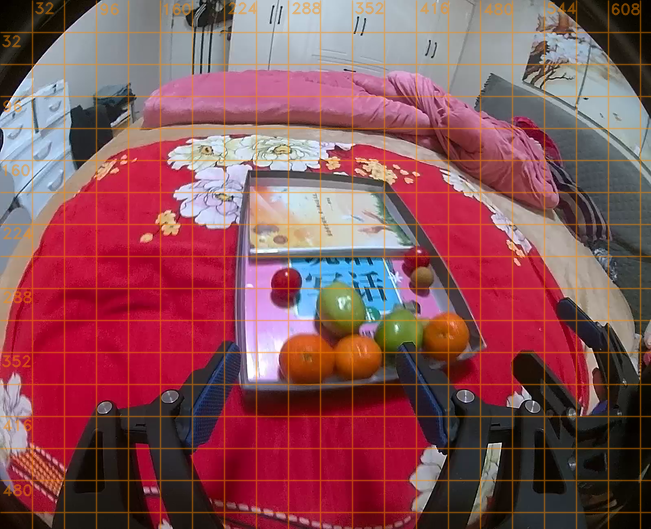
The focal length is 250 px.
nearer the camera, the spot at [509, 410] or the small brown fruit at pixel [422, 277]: The spot at [509, 410].
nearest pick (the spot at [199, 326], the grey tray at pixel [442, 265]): The spot at [199, 326].
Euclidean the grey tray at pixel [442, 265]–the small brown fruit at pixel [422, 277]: 3.5 cm.
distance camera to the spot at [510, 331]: 25.6 cm.
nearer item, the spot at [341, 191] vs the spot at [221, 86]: The spot at [341, 191].
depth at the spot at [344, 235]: 30.0 cm.
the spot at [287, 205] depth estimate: 32.5 cm.
